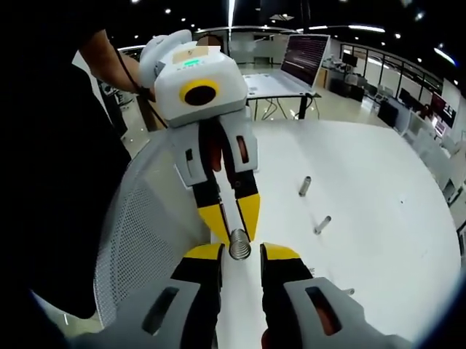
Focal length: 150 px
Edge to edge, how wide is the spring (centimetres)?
1.8
